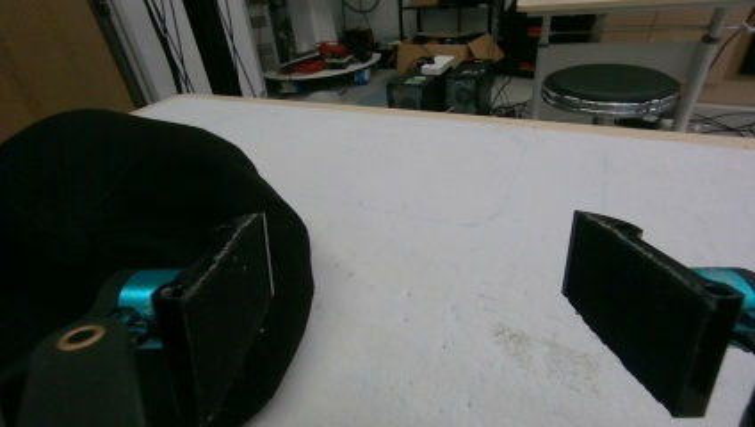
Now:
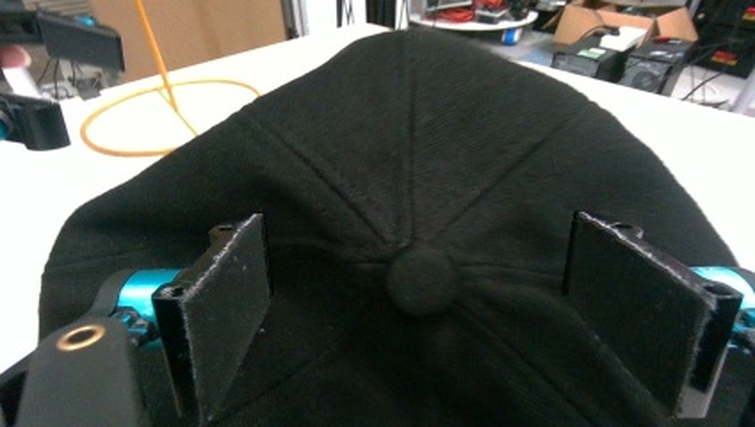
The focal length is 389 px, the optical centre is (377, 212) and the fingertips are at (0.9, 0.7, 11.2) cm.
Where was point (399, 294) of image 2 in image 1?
[54, 257]
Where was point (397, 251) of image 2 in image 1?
[53, 235]
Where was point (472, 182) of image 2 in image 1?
[104, 189]
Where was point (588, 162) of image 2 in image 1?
[174, 165]
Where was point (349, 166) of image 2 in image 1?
[20, 197]
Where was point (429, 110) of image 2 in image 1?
[73, 156]
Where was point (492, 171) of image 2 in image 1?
[116, 181]
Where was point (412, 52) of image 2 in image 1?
[62, 124]
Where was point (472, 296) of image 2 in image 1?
[110, 250]
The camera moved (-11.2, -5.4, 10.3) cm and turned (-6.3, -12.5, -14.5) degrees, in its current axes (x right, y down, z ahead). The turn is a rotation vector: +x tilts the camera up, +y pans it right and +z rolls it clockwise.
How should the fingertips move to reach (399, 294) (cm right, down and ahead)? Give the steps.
In image 1: (54, 257)
Lens distortion: small
Corrected for the turn = (54, 257) rotated by (6.3, 12.5, 14.5) degrees = (180, 150)
Parallax in x = 180 - 399 = -219 px
Pixels from centre = 180 - 377 = -197 px
Depth = (focal length × move right - pixels from centre × move ahead) / parallax = (389 × (-11.2) - (-197) × 10.3) / (-219) = (-4356.8 - (-2029.1)) / (-219) = -2327.7 / (-219) = 10.6 cm
Right of the camera = (x - centre x) × depth / focal length = (399 - 377) × 10.6 / 389 = 0.6 cm
Down from the camera = (y - centre y) × depth / focal length = (294 - 212) × 10.6 / 389 = 2.2 cm
From the fingertips = (right, down, depth) - fingertips = (0.6, 2.2, 10.6) - (0.9, 0.7, 11.2) = (-0.3, 1.5, -0.6) cm
Between the fingers? maybe
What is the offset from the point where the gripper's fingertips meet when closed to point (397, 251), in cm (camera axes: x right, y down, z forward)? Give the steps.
In image 1: (53, 235)
Lens distortion: small
Corrected for the turn = (53, 235) rotated by (6.3, 12.5, 14.5) degrees = (182, 131)
Parallax in x = 182 - 397 = -215 px
Pixels from centre = 182 - 377 = -195 px
Depth = (focal length × move right - pixels from centre × move ahead) / parallax = (389 × (-11.2) - (-195) × 10.3) / (-215) = (-4356.8 - (-2008.5)) / (-215) = -2348.3 / (-215) = 10.9 cm
Right of the camera = (x - centre x) × depth / focal length = (397 - 377) × 10.9 / 389 = 0.6 cm
Down from the camera = (y - centre y) × depth / focal length = (251 - 212) × 10.9 / 389 = 1.1 cm
From the fingertips = (right, down, depth) - fingertips = (0.6, 1.1, 10.9) - (0.9, 0.7, 11.2) = (-0.3, 0.4, -0.3) cm
Between the fingers? yes
